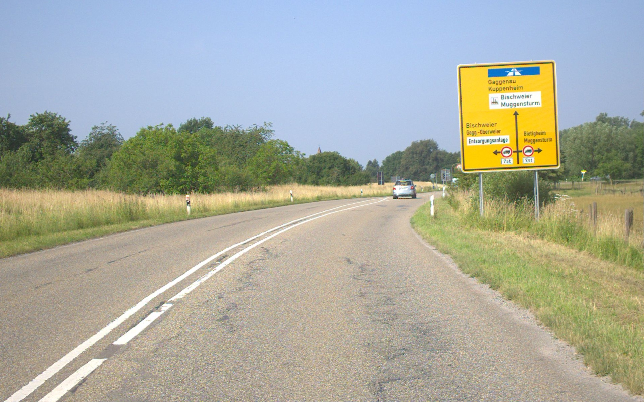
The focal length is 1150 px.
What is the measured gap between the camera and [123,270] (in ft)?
62.1

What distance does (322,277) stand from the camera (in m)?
17.3

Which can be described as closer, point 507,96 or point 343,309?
point 343,309

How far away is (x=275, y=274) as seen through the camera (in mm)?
18254

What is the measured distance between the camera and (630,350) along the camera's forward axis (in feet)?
30.5

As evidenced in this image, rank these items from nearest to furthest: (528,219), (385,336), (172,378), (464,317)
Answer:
(172,378) → (385,336) → (464,317) → (528,219)

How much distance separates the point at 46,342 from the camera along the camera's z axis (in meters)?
10.7

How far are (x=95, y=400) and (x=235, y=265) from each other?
1177 cm

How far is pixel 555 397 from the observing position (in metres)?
7.88

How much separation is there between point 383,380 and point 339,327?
3.00 metres

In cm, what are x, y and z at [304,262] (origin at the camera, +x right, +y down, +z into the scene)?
(-27, 116, 2045)

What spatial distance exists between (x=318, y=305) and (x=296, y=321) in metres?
1.43

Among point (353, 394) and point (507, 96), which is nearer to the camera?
point (353, 394)

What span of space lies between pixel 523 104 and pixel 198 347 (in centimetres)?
2744

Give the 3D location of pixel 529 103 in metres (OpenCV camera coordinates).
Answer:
(6.64, -2.93, 36.36)

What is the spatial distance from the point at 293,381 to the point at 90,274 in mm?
10220

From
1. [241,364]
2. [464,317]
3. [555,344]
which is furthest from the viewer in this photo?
[464,317]

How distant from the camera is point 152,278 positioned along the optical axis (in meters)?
17.3

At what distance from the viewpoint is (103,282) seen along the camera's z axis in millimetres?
16785

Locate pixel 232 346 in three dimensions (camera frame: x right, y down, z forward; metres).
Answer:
(-0.79, 1.34, 10.34)

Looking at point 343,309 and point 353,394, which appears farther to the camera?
point 343,309

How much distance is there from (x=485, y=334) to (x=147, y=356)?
3.26 meters

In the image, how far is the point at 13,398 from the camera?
792 cm
